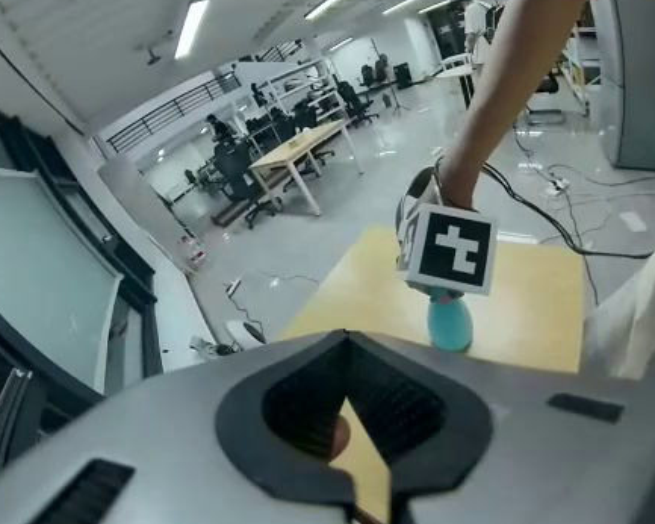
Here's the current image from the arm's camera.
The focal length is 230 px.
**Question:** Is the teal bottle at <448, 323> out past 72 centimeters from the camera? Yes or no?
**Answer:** no

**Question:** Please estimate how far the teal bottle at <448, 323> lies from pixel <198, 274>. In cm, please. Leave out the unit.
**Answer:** 318.4

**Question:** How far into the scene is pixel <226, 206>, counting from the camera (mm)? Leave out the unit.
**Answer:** 3982

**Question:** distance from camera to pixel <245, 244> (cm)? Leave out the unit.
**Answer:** 289.2

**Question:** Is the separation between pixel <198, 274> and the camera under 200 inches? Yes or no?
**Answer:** yes

